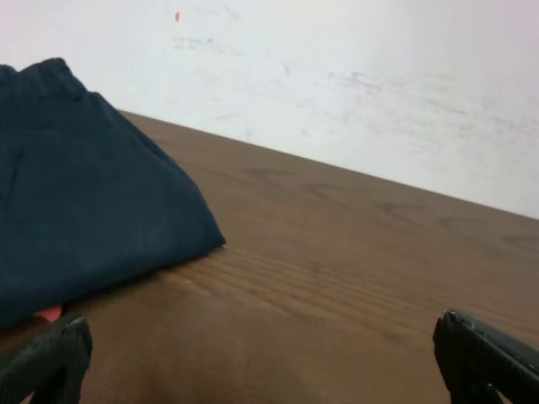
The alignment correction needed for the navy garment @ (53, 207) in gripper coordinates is 145 millimetres to the left and 41 millimetres down.
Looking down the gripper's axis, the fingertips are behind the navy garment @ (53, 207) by 153 millimetres.
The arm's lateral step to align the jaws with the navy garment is 145 millimetres to the left.
